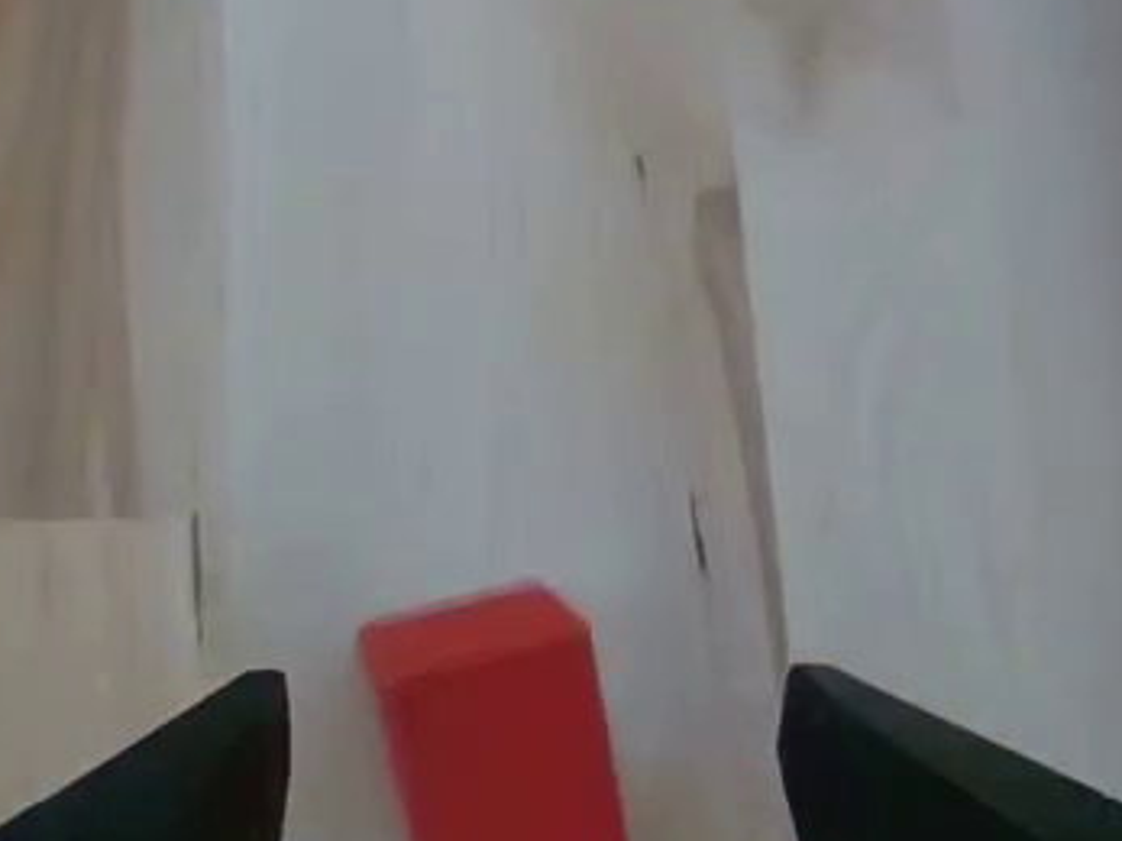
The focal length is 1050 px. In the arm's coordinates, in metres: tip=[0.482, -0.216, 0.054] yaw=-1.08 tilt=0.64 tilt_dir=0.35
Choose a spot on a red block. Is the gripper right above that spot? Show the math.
Red block: at (480, 661)
Spot straight below the gripper: (503, 738)
Error right in the image ≈ -0.004 m
Error up in the image ≈ 0.010 m
Image right, in the arm's axes = (cos(yaw), sin(yaw)) = (cos(-1.08), sin(-1.08)) = (0.471, -0.882)
Image up, in the arm's axes = (-sin(yaw), cos(yaw)) = (0.882, 0.471)
Move = error right × image right + error up × image up = -0.004 × (0.471, -0.882) + 0.010 × (0.882, 0.471) = (0.007, 0.008) m
Goal = tip + move = (0.482, -0.216) + (0.007, 0.008) = (0.489, -0.208) m
Length of the move = √(0.007² + 0.008²) = 0.011 m
Lined up (within 0.02 m)? 0.011 < 0.02, so yes
